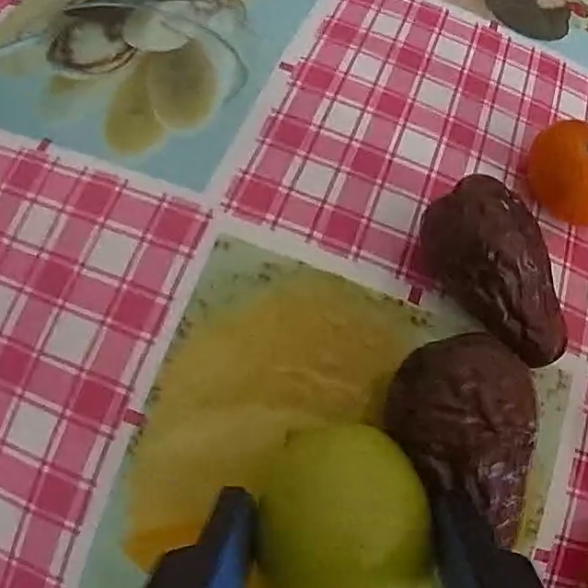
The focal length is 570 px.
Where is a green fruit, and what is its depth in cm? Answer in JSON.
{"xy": [348, 507], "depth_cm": 10.6}
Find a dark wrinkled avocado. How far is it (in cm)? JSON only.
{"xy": [467, 415], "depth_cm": 12.3}
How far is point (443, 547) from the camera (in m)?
0.11
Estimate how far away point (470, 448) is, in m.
0.12
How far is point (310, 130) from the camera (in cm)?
17.1
